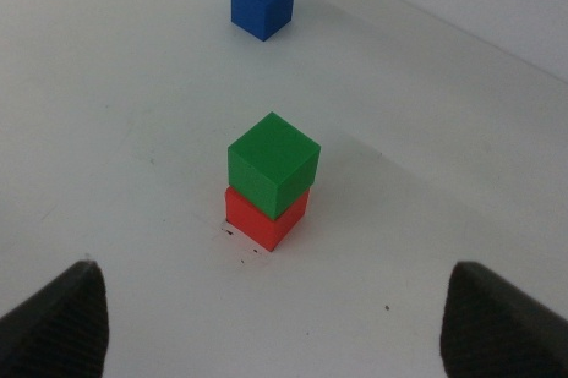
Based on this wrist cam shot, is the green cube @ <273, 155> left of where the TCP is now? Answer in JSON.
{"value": false}
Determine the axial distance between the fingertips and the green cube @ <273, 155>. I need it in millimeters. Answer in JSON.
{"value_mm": 274}
